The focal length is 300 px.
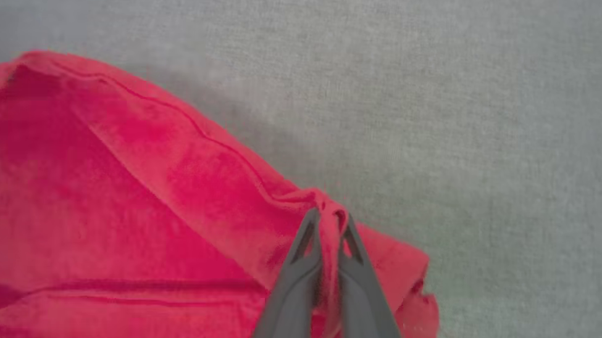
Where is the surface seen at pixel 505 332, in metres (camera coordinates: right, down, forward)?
(0.108, 0.087, 0.154)

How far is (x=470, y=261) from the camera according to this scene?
163 millimetres

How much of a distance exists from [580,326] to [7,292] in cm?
31.6

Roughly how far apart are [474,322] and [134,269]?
0.185m

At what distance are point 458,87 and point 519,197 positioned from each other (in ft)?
0.247

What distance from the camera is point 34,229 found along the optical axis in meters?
0.183

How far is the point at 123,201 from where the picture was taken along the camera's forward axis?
0.182m

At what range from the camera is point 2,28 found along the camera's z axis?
0.226 m

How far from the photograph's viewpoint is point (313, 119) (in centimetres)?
18.5

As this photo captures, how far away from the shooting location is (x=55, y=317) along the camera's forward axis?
6.60 inches

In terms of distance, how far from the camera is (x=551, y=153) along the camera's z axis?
0.172 metres

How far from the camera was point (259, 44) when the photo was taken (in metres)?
0.202

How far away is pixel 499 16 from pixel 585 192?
12.8 cm

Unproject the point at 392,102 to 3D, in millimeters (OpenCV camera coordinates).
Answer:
(56, -42, 185)

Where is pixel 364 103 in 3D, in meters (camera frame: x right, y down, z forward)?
(0.039, -0.040, 0.185)

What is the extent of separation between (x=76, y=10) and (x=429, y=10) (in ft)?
0.826

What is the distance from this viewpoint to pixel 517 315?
0.508 ft

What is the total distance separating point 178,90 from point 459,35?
7.40 inches
